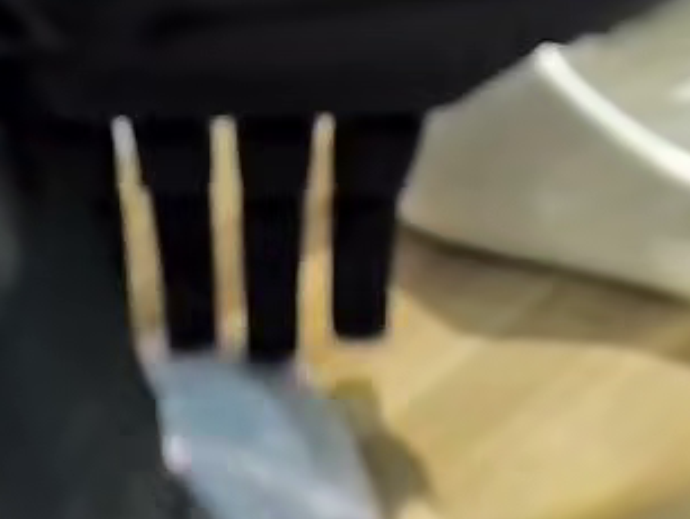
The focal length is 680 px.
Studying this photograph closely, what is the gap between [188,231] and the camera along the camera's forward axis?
120 mm

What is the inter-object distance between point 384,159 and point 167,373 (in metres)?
0.06

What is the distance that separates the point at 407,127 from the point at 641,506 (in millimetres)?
73

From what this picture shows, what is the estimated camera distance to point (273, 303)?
0.14 metres

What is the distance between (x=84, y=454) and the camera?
0.207ft

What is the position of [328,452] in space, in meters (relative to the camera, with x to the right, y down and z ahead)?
(-0.004, 0.038, 0.135)

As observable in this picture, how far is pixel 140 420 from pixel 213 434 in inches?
2.13

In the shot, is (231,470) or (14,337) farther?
(231,470)

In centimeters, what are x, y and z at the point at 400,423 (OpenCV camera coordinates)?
(1.2, 3.6, 15.5)

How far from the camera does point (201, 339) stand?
5.41 inches

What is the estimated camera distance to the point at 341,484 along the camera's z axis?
131mm

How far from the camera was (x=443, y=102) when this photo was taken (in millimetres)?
66

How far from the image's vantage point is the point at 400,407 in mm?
157

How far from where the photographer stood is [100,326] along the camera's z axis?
0.205 feet

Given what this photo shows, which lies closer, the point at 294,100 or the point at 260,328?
the point at 294,100

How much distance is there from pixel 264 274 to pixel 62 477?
0.07 m

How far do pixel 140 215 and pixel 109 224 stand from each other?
132 mm

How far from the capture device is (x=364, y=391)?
6.53 inches

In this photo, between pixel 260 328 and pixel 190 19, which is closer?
pixel 190 19

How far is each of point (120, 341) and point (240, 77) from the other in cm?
2.9

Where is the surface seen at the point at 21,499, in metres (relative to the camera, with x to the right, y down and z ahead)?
(-0.029, 0.022, 0.059)
